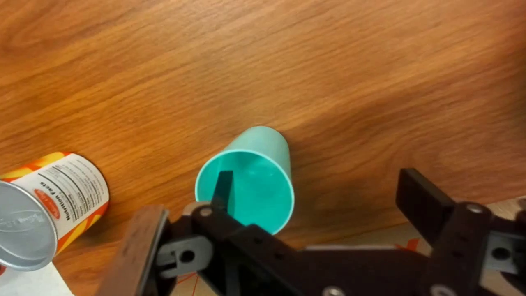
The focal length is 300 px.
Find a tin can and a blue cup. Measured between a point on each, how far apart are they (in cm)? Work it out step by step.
Tin can: at (54, 191), depth ≈ 19.3 cm
Blue cup: at (240, 158), depth ≈ 21.0 cm
Offset across the image ≈ 11.9 cm
Depth offset = 21.0 − 19.3 = 1.7 cm
Straight-line distance = √(offset across the image² + depth offset²) = √(11.9² + 1.7²) = 12.0 cm
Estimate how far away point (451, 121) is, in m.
0.183
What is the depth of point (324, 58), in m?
0.183
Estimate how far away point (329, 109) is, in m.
0.192
